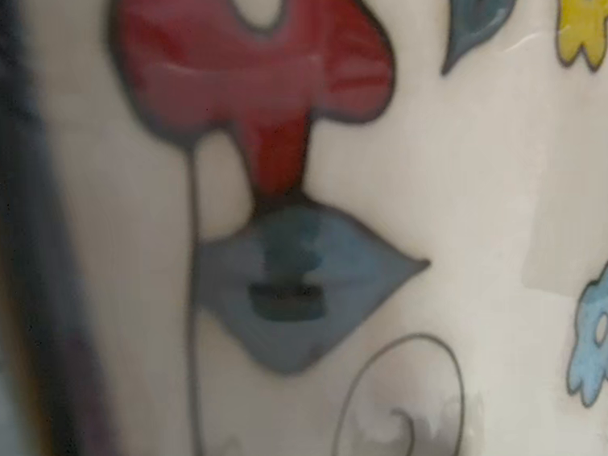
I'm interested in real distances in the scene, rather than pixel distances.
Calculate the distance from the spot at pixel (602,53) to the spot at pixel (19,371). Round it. Best guess: 13 cm.
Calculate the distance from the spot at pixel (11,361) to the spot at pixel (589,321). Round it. Best guess: 13 cm.
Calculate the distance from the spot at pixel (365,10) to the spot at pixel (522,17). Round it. Best guess: 4 cm.
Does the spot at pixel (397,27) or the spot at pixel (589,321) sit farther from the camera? The spot at pixel (589,321) sits farther back.
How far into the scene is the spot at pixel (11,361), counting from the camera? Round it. Depth: 9 cm.
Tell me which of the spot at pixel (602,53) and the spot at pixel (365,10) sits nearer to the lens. The spot at pixel (365,10) is nearer the lens.
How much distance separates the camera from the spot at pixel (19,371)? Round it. Its depth is about 9 cm.
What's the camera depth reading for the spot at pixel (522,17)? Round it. 10 cm from the camera.
